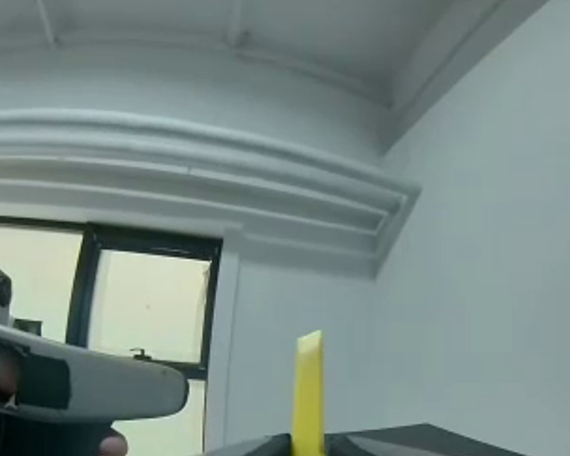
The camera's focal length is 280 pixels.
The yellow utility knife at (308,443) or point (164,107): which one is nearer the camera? the yellow utility knife at (308,443)
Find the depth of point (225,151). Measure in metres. 1.71 m
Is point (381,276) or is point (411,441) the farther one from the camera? point (381,276)
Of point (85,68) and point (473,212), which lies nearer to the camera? point (473,212)
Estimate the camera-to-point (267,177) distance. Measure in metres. 1.78 m
